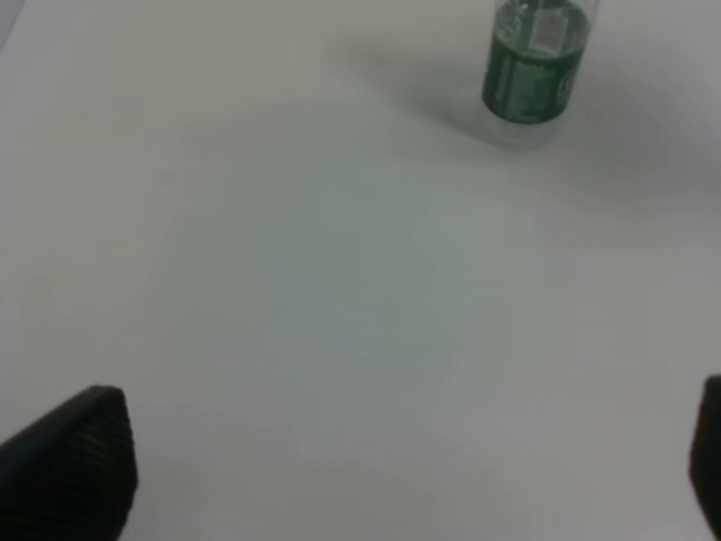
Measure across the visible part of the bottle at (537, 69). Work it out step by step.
Physical span ≈ 4.8 cm
Endpoints: (488, 61), (575, 76)
Apparent span = √((575 - 488)² + (76 - 61)²) = 88 px
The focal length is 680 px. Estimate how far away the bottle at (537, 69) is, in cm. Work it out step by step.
Depth = focal length × physical span / apparent span = 680 × 4.8 / 88 = 37.1 cm
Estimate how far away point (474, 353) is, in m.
0.34
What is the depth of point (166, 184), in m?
0.39
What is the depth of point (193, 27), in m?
0.47
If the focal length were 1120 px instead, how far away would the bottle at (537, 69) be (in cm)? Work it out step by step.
Depth = focal length × physical span / apparent span = 1120 × 4.8 / 88 = 61.1 cm
